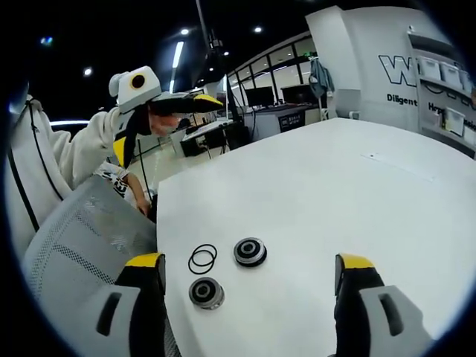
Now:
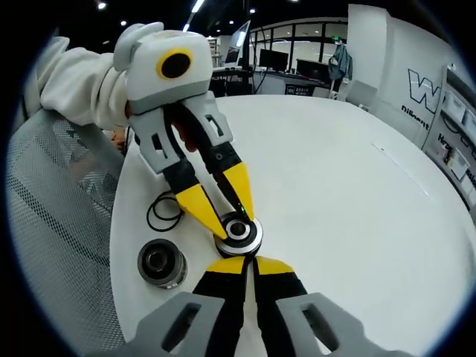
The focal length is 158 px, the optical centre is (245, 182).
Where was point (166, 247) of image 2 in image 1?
[209, 281]
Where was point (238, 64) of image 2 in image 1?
[228, 115]
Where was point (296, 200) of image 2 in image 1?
[295, 232]
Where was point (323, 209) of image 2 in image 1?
[317, 233]
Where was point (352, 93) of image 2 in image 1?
[340, 103]
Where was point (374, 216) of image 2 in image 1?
[364, 224]
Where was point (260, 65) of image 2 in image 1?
[249, 105]
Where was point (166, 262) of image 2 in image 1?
[209, 290]
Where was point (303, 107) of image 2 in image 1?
[294, 143]
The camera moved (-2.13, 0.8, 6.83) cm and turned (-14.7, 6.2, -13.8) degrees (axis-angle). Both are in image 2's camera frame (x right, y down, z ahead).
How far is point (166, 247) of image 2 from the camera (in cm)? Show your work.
In image 1: (209, 281)
Lens distortion: too large to triangulate
Estimated depth ≈ 10.9 cm
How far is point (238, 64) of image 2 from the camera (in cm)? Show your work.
In image 1: (228, 115)
Lens distortion: too large to triangulate
Estimated depth ≈ 53.6 cm
